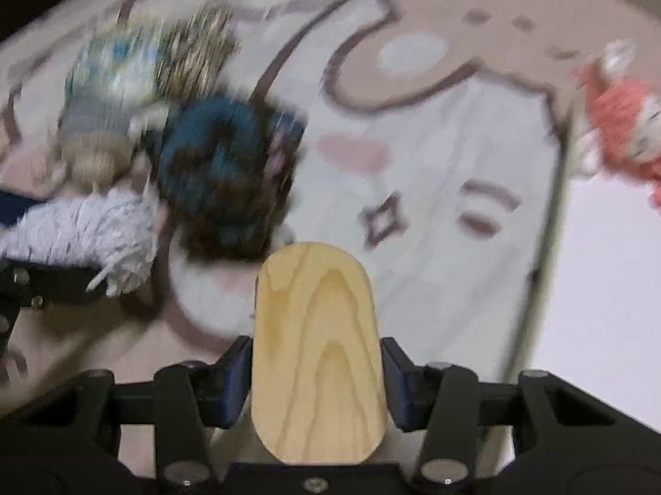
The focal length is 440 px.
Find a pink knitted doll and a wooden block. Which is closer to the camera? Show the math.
Pink knitted doll: at (635, 136), depth ≈ 21.2 cm
Wooden block: at (317, 391), depth ≈ 10.8 cm
Depths: 10.8 < 21.2
Answer: wooden block
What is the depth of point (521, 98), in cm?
28.0
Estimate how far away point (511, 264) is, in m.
0.21
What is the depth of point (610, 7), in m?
0.35
